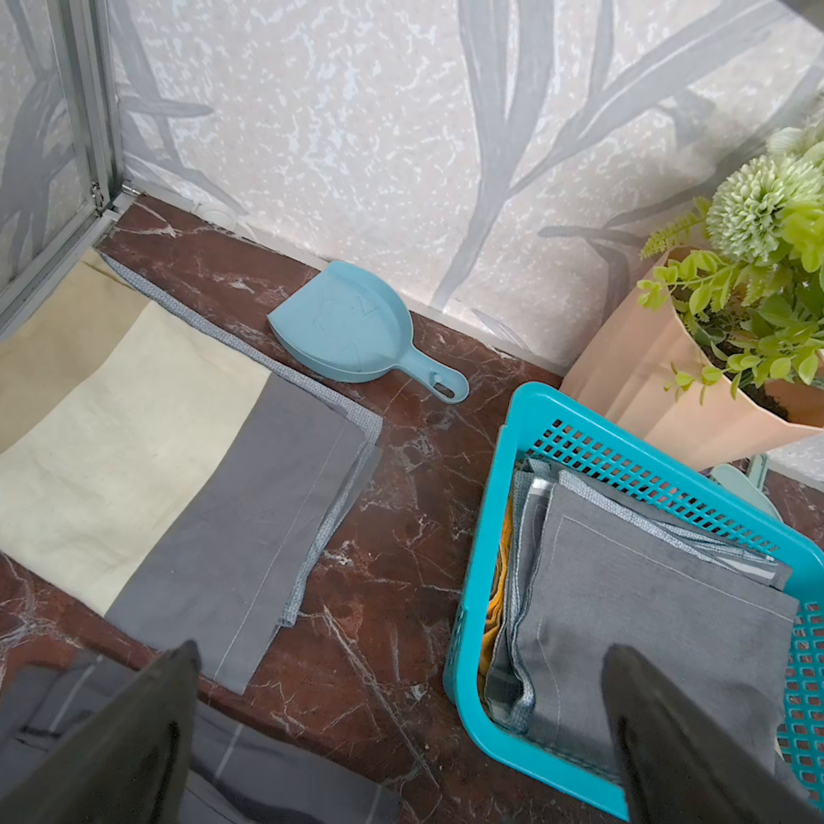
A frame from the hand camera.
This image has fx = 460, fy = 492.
[INFO] fingers to the blue dustpan forward along the gripper's axis: 41 centimeters
[INFO] TCP lateral offset to the blue dustpan: left 6 centimeters
